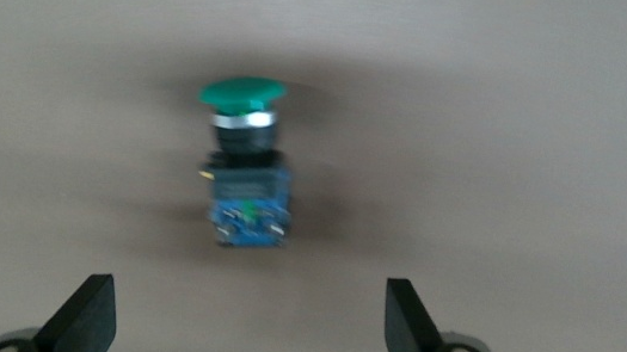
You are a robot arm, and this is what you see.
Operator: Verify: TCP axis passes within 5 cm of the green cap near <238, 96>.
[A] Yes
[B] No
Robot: [B] No
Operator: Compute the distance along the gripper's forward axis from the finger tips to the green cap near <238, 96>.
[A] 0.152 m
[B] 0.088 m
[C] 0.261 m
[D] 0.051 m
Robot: [D] 0.051 m
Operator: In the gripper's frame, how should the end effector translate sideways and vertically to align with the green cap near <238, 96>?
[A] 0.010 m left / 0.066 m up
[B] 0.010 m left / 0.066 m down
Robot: [A] 0.010 m left / 0.066 m up
